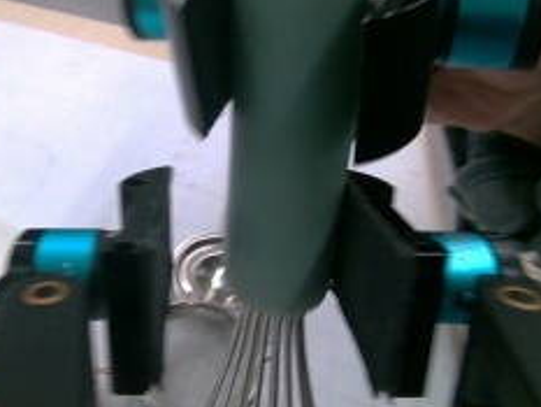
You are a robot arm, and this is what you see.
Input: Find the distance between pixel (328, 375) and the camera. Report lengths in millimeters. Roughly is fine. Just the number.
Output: 299
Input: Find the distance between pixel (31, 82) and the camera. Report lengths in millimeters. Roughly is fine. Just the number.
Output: 453
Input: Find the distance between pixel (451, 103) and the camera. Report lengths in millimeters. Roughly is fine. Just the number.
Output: 215
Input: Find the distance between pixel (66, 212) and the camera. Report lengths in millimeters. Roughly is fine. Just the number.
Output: 341
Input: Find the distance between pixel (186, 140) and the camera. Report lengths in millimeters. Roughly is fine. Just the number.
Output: 439
